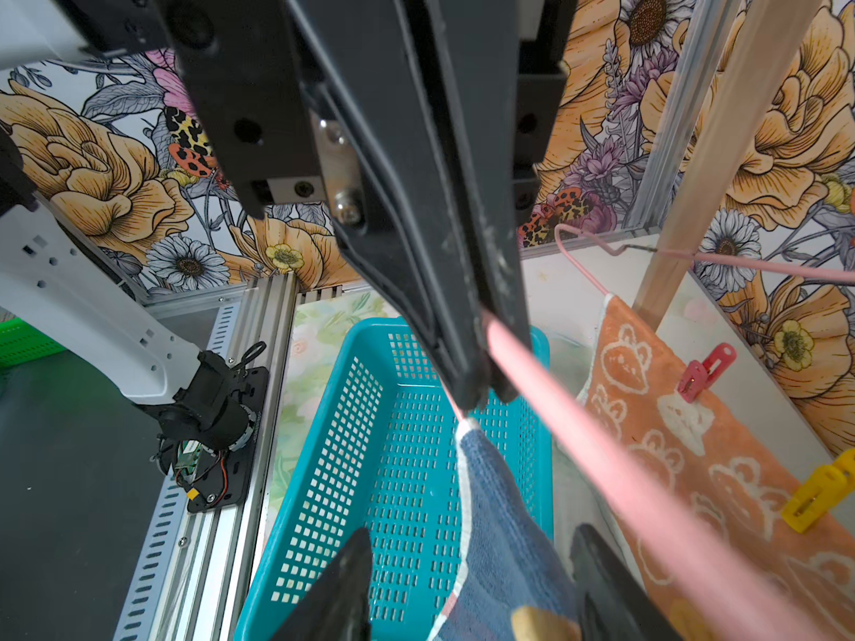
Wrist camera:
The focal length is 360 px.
### If the photo were cut vertically halfway between the yellow clothespin located at x=839, y=477 and the red clothespin located at x=700, y=375, would the red clothespin located at x=700, y=375 be on the left or right piece?
left

### If a laser dot intended for the red clothespin located at x=700, y=375 fell on the yellow clothespin located at x=839, y=477, would the dot be off to the right or left of where it should be?
right

### If you pan a magnifier downward starting at the photo's top edge, which of the red clothespin located at x=700, y=375 or the yellow clothespin located at x=839, y=477 does it pass over first?
the red clothespin

